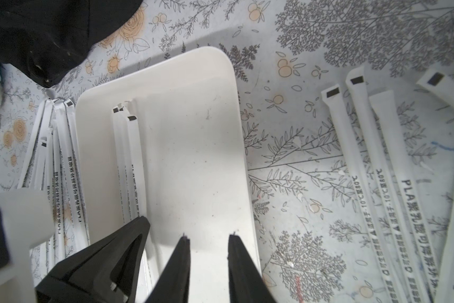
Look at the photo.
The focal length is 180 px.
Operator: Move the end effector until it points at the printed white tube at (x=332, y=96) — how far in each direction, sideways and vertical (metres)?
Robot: right by 0.104 meters; up by 0.054 meters
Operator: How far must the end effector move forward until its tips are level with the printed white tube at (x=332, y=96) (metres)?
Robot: 0.091 meters
